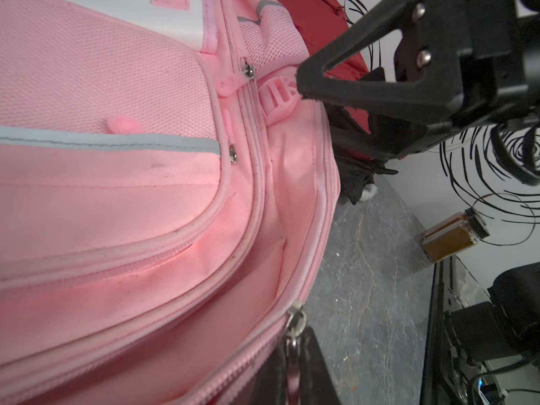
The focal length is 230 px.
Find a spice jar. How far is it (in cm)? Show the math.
Location: (456, 234)
Edge pixels: (445, 219), (462, 250)
Apparent size = √((462 - 445)² + (250 - 219)²) = 35 px
Physical size ≈ 6.4 cm
Depth = focal length · physical size / apparent size = 230 · 6.4 / 35 = 42.1 cm
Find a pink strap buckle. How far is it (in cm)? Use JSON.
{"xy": [279, 95], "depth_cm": 17.1}
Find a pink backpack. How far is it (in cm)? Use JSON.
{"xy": [150, 172], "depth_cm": 10.8}
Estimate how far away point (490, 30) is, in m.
0.105
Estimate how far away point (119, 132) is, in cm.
10.7
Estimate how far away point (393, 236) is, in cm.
40.8
